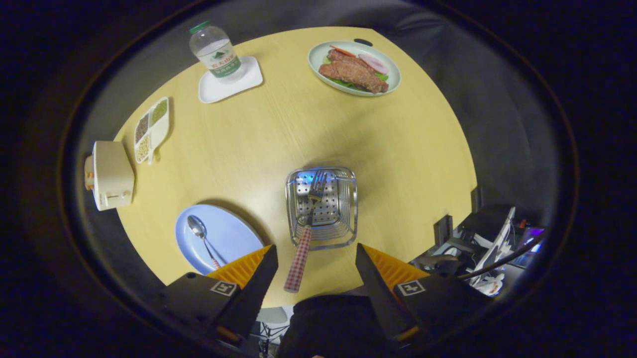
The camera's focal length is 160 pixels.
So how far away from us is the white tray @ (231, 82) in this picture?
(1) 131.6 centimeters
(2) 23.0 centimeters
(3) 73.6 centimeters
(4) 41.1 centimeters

(2) 23.0 centimeters

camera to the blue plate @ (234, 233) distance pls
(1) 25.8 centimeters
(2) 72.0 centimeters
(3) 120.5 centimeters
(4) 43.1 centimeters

(1) 25.8 centimeters

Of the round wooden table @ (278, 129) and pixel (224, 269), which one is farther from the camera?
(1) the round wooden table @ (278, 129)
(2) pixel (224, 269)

(1) the round wooden table @ (278, 129)

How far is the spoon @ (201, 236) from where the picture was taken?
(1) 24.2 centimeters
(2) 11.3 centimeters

(1) 24.2 centimeters

